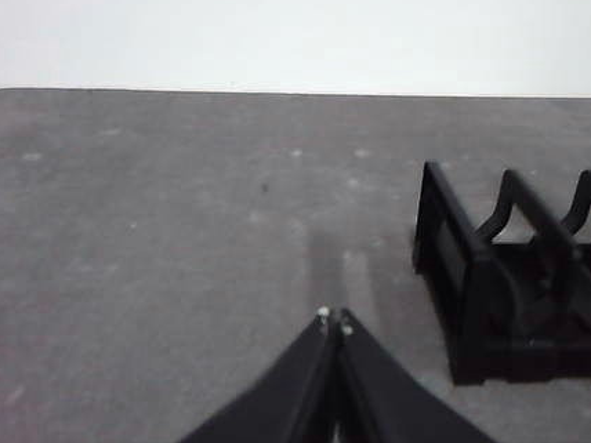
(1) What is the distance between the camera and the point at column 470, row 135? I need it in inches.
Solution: 26.0in
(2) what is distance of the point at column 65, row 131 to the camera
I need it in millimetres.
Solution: 637mm
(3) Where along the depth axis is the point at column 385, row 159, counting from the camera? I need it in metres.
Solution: 0.595m
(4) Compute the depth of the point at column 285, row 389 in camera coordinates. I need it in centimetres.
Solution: 9.6cm
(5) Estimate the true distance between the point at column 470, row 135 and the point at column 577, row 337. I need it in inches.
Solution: 14.3in
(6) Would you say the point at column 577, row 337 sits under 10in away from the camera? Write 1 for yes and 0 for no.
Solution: 0
